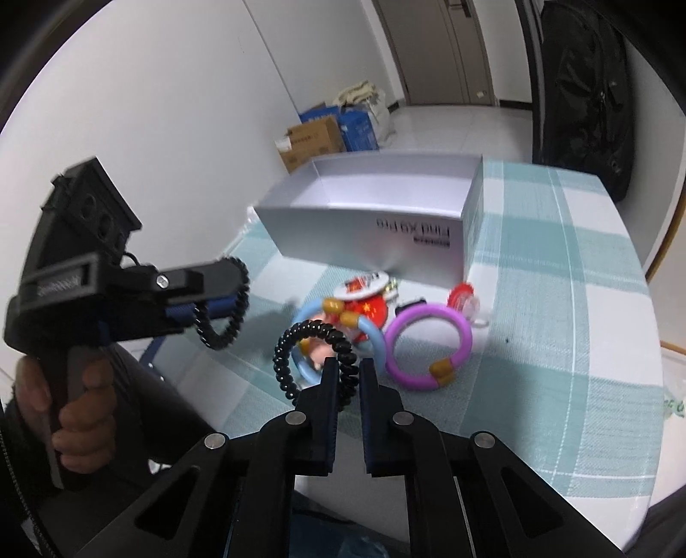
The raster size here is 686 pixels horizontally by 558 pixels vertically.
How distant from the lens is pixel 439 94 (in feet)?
5.83

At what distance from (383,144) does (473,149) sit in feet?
1.79

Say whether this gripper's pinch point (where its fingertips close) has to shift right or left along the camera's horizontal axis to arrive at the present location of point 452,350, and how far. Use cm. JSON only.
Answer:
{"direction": "right", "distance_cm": 6.1}

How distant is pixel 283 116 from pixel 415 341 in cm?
135.0

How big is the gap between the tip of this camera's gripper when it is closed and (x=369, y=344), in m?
0.04

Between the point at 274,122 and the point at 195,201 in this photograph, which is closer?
the point at 195,201

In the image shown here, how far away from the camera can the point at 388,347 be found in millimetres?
150

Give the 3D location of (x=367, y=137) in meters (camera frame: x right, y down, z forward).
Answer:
(0.093, -0.856, 1.225)

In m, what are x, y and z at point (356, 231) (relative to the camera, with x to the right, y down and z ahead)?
(0.005, -0.045, 0.179)

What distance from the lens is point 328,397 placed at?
0.288 feet

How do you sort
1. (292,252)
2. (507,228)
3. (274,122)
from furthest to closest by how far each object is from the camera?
1. (274,122)
2. (292,252)
3. (507,228)

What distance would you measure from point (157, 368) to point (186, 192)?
34.16 inches

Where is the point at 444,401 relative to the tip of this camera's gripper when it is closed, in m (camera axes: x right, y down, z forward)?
(0.051, 0.021, 0.001)

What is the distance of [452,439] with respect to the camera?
6.7 cm

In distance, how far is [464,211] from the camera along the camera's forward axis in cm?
13.0

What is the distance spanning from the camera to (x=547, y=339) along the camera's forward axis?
0.13m

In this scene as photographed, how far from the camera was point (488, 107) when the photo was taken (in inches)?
63.46

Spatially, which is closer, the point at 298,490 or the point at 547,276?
the point at 298,490

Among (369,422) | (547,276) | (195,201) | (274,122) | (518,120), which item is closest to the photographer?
(369,422)

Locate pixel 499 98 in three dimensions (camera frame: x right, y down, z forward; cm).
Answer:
(129.0, -170.9, 150.7)

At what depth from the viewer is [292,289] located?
228mm

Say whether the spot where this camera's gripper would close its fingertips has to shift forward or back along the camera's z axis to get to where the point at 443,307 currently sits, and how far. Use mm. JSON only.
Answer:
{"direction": "forward", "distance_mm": 22}

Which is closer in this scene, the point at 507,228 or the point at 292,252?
the point at 507,228

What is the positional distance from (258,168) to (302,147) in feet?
0.73

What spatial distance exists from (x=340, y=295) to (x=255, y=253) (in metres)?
0.15

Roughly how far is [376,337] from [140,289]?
0.12m

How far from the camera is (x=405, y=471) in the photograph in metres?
0.06
